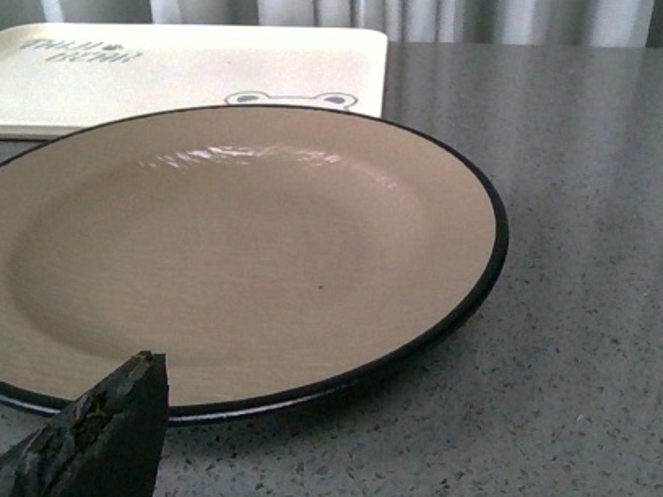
- How much lateral travel brings the tool tip in line with the beige plate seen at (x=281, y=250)?
- 0.044 metres left
- remaining fingertip advance to the beige plate?
- ~0.162 metres
